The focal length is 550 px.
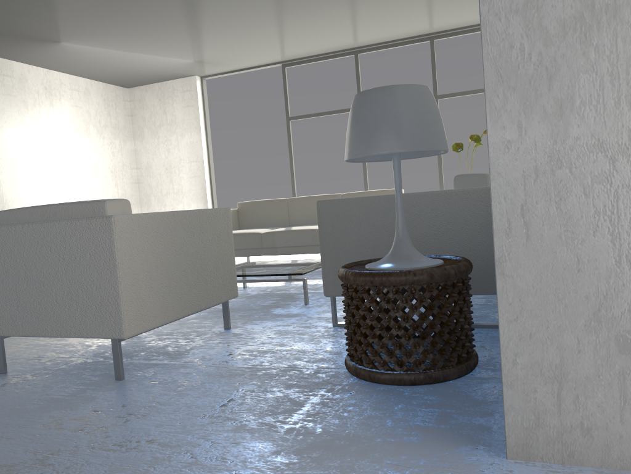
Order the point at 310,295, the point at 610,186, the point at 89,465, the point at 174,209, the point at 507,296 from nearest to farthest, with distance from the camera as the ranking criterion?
the point at 610,186
the point at 507,296
the point at 89,465
the point at 310,295
the point at 174,209

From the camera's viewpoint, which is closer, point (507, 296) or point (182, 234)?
point (507, 296)

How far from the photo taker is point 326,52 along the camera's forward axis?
7.05 meters

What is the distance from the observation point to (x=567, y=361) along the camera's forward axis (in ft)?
3.64

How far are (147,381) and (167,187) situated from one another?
21.0 ft

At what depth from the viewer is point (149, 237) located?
2065mm

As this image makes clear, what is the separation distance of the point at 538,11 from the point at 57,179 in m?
6.83

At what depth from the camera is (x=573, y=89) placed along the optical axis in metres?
1.06

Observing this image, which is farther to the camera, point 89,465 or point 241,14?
point 241,14

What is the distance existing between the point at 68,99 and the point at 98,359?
5.76m

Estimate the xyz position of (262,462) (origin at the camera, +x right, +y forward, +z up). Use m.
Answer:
(-0.12, 1.25, -0.51)

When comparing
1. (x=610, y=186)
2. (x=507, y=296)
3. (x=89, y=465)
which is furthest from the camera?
(x=89, y=465)

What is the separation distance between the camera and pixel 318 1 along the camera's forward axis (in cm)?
524

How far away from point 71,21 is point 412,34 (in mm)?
3759

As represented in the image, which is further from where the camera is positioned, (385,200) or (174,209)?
(174,209)

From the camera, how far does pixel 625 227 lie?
1052 mm

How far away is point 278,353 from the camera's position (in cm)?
217

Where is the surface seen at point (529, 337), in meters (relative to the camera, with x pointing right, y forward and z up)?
(0.44, 1.13, -0.21)

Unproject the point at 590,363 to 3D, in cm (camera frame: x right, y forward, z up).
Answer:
(55, 109, -25)

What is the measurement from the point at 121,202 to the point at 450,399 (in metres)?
1.36

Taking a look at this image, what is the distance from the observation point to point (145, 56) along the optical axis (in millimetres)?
6576

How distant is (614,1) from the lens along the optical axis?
3.37 ft

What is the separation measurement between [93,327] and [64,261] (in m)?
0.26
